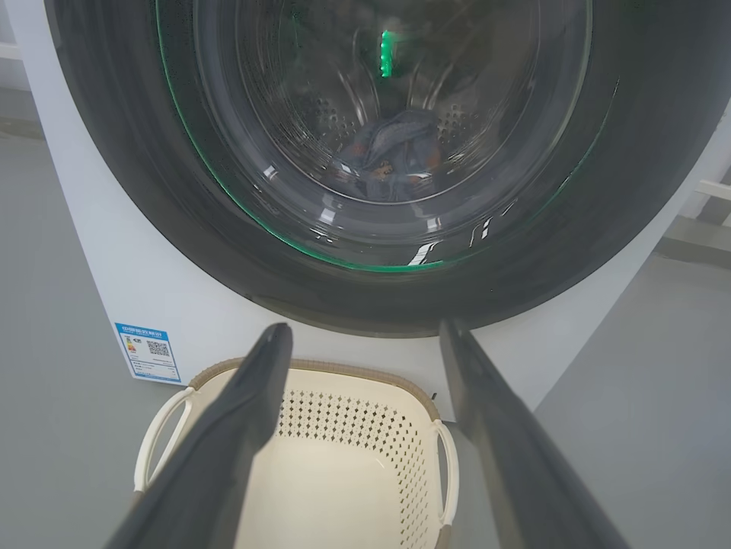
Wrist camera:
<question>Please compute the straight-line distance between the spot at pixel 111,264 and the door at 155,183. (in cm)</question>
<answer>15.1 cm</answer>
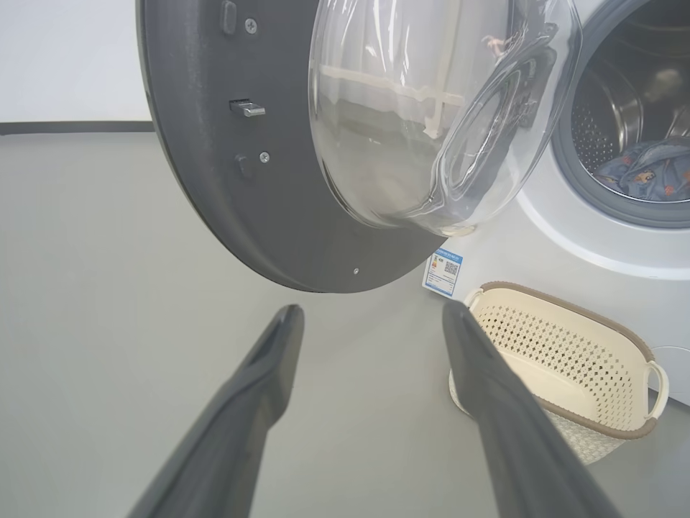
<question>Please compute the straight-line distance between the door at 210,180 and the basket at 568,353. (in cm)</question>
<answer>64.5 cm</answer>
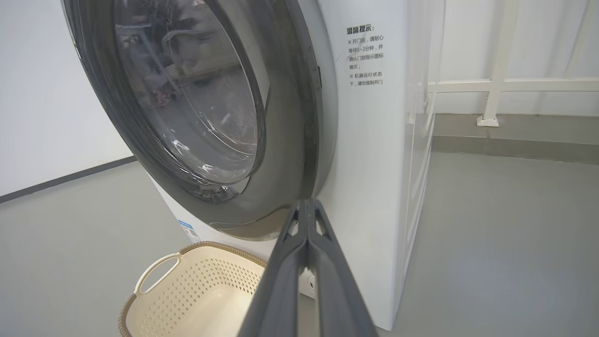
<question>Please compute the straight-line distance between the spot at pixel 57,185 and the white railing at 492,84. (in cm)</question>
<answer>232.1 cm</answer>
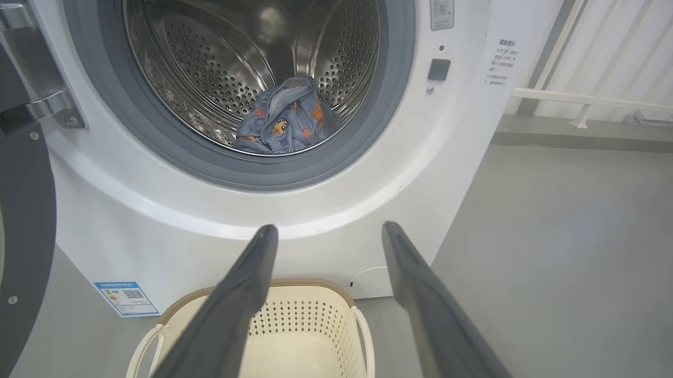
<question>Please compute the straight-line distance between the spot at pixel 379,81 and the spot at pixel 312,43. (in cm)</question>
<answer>31.5 cm</answer>
